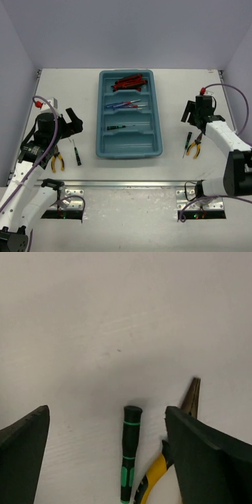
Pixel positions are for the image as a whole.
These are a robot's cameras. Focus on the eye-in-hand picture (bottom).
> Find the distance between the spot at pixel 238,318 and the camera. In m, please. Roughly is fine. Number only.
0.24
> Let me know the depth of the screwdriver at 127,456. In m, please. Roughly is fine. Number only.
0.24
> Give me the depth of the spot at pixel 132,470. In m, please. Roughly is fine. Number only.
0.24
> I want to know how far the spot at pixel 100,480 is from the camera. In m, please. Roughly is fine. Number only.
0.25
> depth of the spot at pixel 126,307
In m, please. Roughly is fine. Number only.
0.24
> what is distance of the spot at pixel 129,385 to the camera
In m, please. Roughly is fine. Number only.
0.24
> For this image, determine the depth of the spot at pixel 81,341. In m, please. Roughly is fine. Number only.
0.24
> The spot at pixel 45,345 — depth? In m, please. Roughly is fine. Number only.
0.24
